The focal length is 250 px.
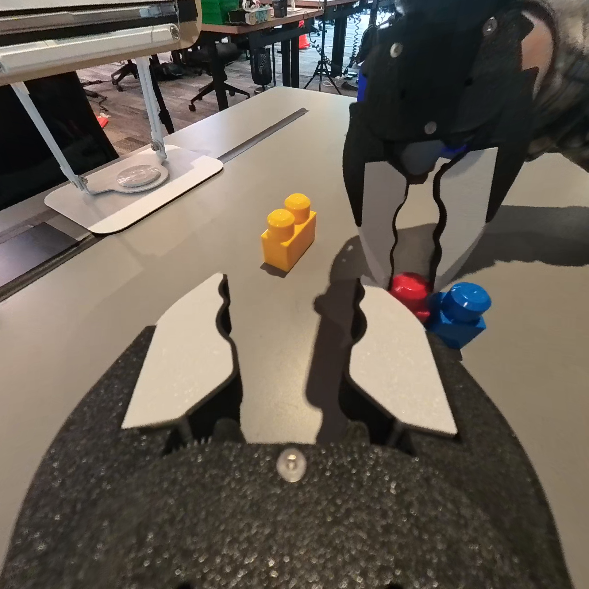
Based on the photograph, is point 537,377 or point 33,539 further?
point 537,377

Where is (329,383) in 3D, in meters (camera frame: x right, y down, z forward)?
(0.027, 0.070, 0.196)

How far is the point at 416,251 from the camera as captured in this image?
0.943ft

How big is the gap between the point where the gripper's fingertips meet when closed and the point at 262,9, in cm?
255.3

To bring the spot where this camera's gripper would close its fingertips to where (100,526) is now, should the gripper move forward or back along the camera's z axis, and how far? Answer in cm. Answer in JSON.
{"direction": "back", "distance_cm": 10.2}

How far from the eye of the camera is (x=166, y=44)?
0.971 feet

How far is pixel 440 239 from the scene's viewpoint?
0.160m

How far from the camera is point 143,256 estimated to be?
28.6 cm

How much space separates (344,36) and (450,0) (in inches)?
176.39

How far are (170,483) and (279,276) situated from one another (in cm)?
22.6

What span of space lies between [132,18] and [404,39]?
32.4 cm

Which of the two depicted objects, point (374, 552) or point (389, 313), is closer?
point (374, 552)

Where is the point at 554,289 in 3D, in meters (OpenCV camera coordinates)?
(0.264, -0.005, 0.251)

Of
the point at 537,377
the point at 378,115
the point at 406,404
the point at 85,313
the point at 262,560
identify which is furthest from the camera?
the point at 85,313

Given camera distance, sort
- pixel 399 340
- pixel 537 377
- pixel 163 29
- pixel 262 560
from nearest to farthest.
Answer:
pixel 262 560 < pixel 399 340 < pixel 537 377 < pixel 163 29

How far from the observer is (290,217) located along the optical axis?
236 mm

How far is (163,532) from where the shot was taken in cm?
4.1

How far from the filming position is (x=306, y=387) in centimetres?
19.4

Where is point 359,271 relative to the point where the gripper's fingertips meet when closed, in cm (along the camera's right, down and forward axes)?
(7.1, -1.5, 12.6)

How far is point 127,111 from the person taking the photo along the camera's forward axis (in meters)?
2.763

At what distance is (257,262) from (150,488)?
0.245 metres

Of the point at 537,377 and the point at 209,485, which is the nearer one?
the point at 209,485

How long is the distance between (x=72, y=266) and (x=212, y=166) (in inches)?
9.95

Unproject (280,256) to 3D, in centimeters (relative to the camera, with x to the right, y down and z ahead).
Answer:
(-1.4, -3.9, 25.5)

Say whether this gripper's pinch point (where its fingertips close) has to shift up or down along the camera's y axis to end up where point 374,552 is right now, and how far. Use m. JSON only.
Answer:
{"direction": "down", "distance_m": 0.051}

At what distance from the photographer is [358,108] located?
146 mm

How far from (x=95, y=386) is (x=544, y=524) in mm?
105
